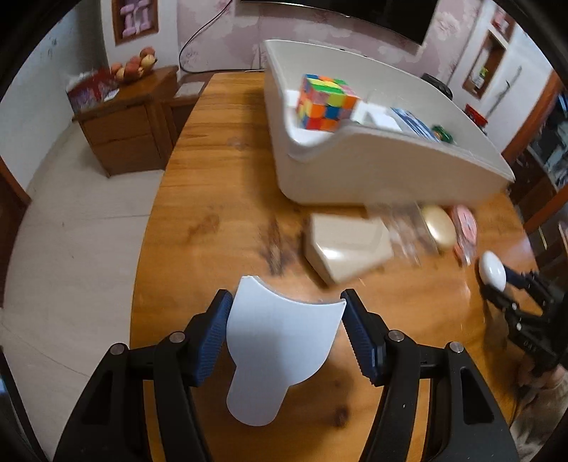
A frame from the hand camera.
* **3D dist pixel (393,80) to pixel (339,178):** 29.0 centimeters
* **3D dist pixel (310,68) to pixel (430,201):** 24.5 centimeters
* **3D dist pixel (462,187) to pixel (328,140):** 16.7 centimeters
